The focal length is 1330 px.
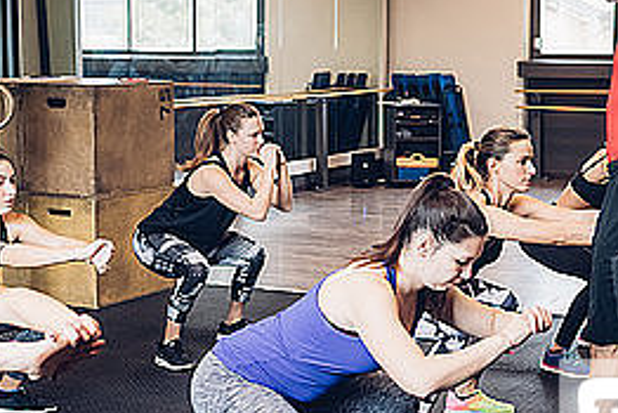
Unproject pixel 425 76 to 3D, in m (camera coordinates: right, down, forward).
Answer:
(1.11, -1.23, 12.53)

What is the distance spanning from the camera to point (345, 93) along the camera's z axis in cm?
1229

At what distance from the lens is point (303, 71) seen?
11.9m

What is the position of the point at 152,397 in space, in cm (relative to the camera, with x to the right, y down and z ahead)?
(-59, 72, 506)

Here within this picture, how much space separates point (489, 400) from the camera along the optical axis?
15.7 ft

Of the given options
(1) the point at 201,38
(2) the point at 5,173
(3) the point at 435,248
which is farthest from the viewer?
(1) the point at 201,38

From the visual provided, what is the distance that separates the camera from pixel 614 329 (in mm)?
3538

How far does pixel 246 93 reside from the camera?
1116 cm

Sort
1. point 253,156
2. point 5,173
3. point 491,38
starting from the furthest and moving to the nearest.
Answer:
point 491,38 > point 253,156 > point 5,173

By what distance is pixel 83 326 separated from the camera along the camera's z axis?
2402 mm

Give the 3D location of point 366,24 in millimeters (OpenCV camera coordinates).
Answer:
(571, -1792, 13075)

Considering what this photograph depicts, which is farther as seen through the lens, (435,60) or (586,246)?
(435,60)

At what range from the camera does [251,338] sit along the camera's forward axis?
319cm

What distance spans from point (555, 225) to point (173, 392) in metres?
1.67

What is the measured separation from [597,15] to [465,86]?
4.80ft

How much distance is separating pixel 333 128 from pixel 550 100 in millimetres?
2104

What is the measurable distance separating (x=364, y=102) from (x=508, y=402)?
7.98 metres

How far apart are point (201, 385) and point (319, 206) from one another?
24.8 feet

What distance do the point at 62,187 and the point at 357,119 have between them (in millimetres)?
6226

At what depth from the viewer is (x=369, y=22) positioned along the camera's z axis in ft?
43.1

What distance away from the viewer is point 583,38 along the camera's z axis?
12644 mm

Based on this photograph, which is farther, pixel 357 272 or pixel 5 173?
pixel 5 173
